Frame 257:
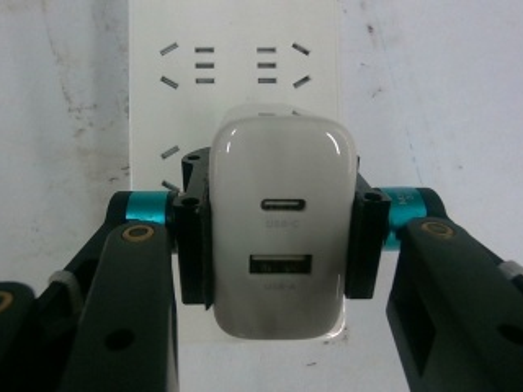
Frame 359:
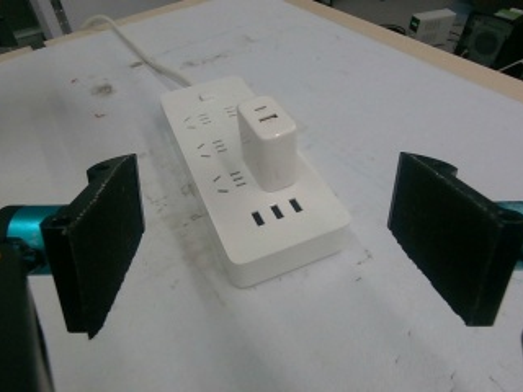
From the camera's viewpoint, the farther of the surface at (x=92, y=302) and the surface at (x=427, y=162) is the surface at (x=427, y=162).
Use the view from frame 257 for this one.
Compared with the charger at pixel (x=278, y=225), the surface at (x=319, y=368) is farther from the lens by 8.2cm.
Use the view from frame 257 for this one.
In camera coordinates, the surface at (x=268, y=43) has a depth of 14.5cm.
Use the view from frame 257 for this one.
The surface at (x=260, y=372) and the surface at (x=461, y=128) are 15.8cm apart.
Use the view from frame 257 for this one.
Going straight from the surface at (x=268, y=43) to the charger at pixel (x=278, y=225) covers 8.8cm.
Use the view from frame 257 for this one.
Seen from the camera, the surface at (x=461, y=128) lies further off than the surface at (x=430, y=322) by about 11.3cm.
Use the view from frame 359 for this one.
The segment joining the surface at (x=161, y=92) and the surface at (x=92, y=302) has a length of 36.6cm.
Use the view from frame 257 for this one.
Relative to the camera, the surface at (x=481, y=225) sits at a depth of 18.6cm.
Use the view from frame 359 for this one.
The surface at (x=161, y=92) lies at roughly 40.5cm from the camera.
